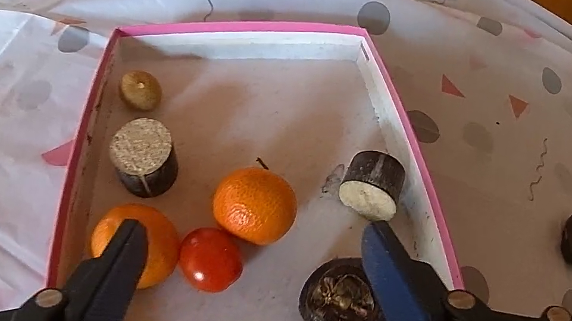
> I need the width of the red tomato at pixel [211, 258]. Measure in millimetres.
29 mm
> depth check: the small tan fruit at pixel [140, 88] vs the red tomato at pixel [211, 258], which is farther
the small tan fruit
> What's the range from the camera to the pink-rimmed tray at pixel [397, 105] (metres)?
0.213 m
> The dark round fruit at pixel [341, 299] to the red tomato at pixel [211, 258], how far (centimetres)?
6.0 cm
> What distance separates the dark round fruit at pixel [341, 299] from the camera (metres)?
0.144 m
